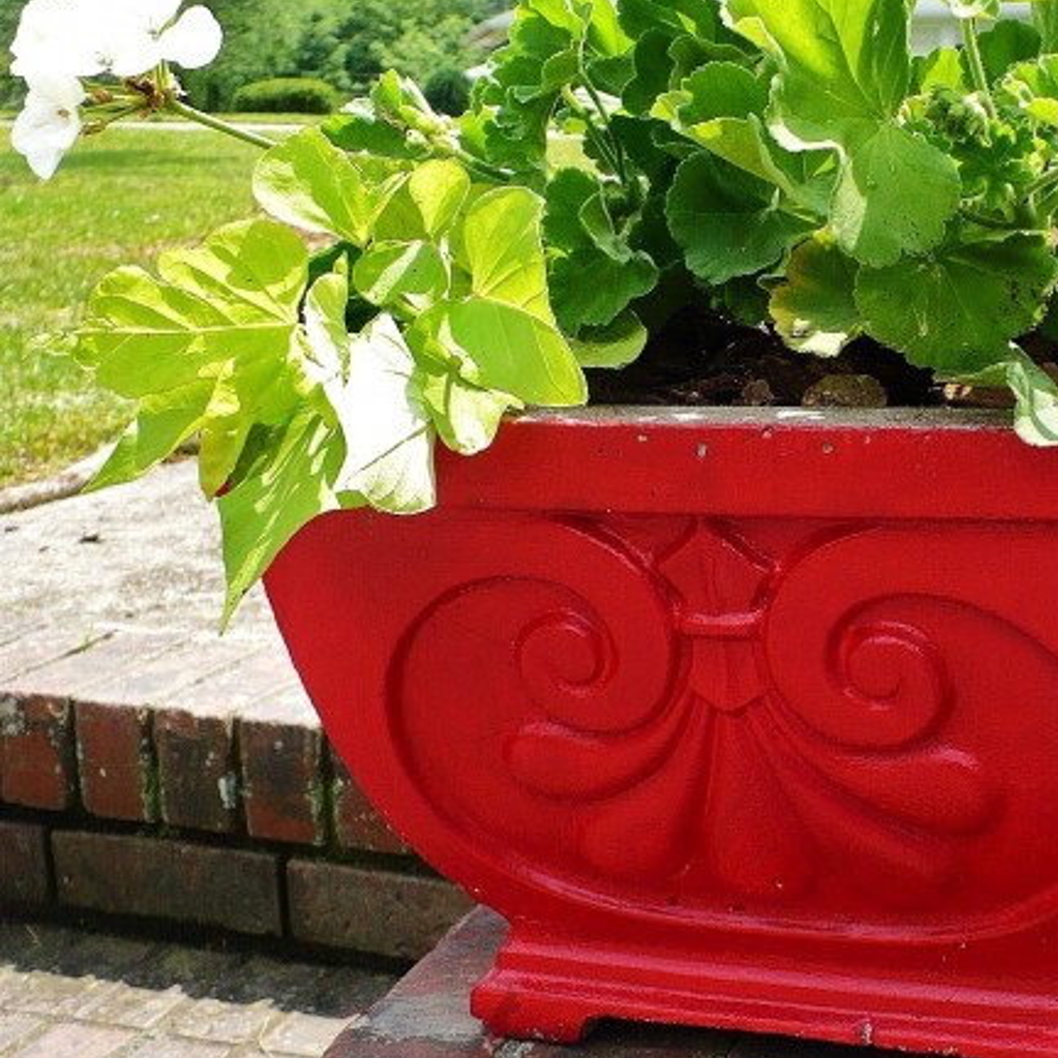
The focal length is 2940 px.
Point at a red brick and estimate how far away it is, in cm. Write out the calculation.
Pixel: (167, 880)
Endpoints: (52, 863), (277, 897)
Size in pixels = √((277 - 52)² + (897 - 863)²) = 228 px
Real size ≈ 19.0 cm
Depth = focal length × real size / size in pixels = 2940 × 19.0 / 228 = 245.0 cm
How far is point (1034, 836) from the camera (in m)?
1.538
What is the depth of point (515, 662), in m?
1.603
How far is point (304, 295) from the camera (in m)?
1.571
